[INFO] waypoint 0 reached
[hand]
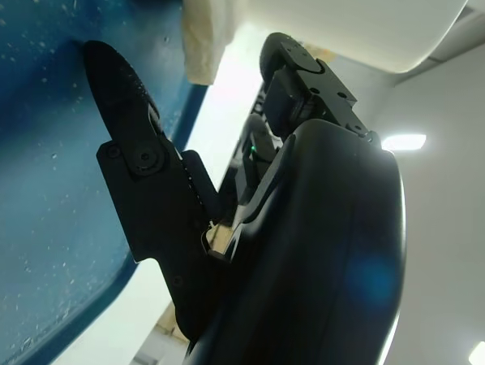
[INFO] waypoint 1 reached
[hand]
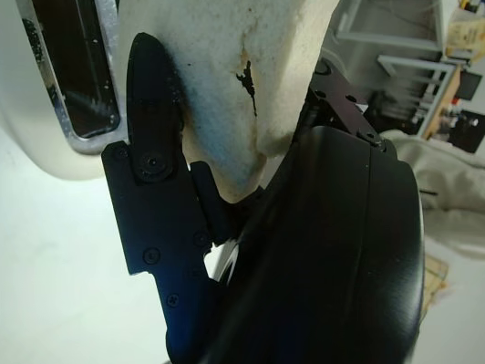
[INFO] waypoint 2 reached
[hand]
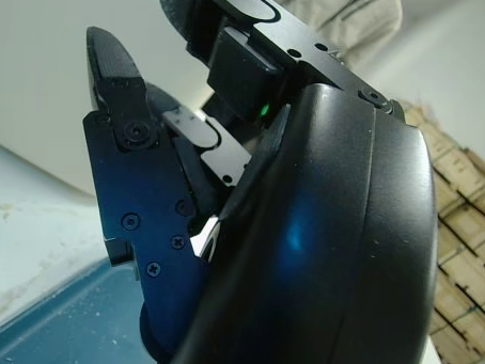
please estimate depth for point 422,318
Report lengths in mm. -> 59 mm
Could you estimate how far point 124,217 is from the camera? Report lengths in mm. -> 71 mm
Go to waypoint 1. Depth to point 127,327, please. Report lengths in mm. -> 548 mm
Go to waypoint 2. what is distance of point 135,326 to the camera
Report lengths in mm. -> 212 mm
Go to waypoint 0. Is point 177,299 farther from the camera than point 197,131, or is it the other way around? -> point 197,131
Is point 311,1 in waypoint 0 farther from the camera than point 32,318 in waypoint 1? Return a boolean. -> false
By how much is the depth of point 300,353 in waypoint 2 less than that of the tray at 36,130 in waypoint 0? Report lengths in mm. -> 29 mm
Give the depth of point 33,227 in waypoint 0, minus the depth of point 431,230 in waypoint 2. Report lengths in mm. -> 34 mm
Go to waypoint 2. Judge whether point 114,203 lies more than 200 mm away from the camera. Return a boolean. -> false
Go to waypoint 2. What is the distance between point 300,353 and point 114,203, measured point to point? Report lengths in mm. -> 47 mm
